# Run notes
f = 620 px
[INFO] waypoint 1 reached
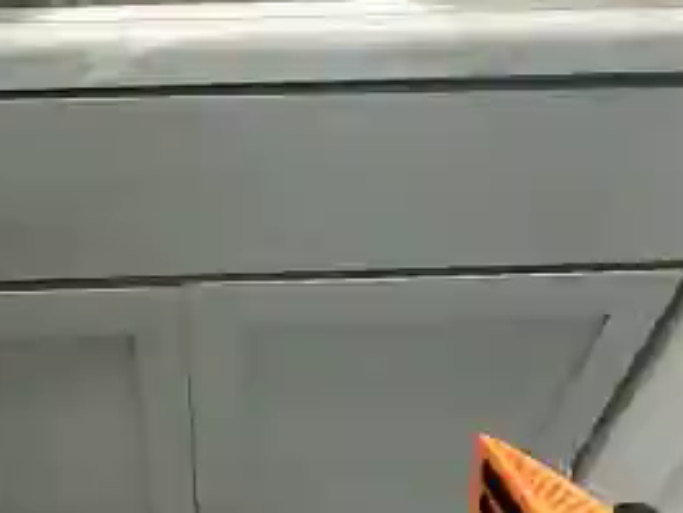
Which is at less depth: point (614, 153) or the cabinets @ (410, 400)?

point (614, 153)

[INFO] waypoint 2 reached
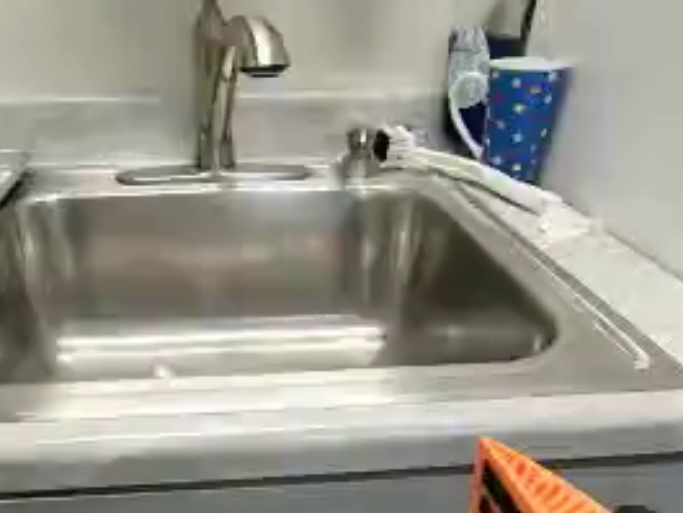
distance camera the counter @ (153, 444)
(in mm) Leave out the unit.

366

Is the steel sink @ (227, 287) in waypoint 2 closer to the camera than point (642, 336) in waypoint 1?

No.

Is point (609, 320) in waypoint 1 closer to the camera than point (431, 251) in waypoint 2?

Yes.

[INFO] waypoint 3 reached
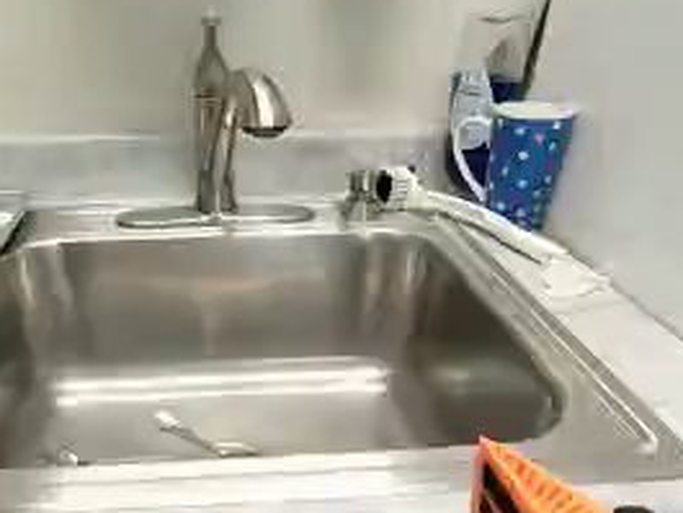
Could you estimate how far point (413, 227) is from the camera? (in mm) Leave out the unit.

826

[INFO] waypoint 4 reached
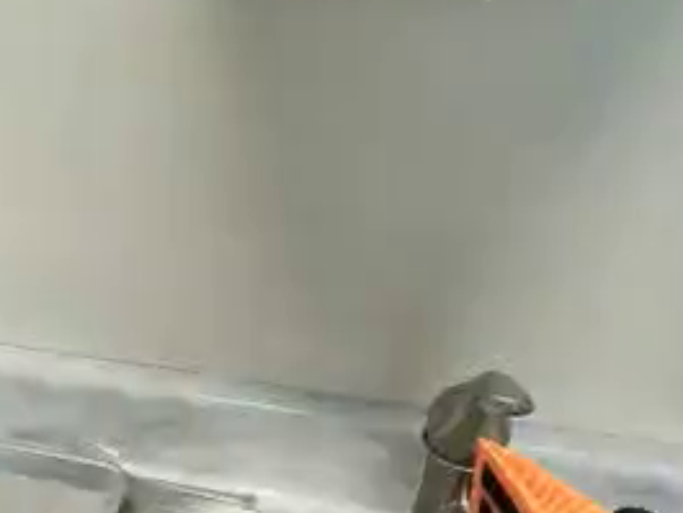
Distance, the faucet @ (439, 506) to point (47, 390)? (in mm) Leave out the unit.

344

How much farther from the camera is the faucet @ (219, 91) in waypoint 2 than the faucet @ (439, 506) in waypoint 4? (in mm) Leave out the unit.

357

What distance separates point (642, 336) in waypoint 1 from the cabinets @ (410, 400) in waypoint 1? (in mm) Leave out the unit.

228

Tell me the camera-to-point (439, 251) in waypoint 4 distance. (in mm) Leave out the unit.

450

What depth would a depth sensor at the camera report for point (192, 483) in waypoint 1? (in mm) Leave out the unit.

640

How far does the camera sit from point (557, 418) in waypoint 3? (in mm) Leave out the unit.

513

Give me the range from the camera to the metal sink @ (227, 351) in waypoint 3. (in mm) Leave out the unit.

818

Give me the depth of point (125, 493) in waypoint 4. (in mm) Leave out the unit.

489

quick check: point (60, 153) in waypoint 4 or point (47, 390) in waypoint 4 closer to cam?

point (60, 153) in waypoint 4

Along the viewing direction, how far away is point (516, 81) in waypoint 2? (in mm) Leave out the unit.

803

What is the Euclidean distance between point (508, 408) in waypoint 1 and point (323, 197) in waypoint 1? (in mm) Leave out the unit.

323

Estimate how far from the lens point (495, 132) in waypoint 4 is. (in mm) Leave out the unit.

412

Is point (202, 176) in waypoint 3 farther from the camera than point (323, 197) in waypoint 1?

Yes.

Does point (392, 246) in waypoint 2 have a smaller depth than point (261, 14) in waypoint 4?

No.

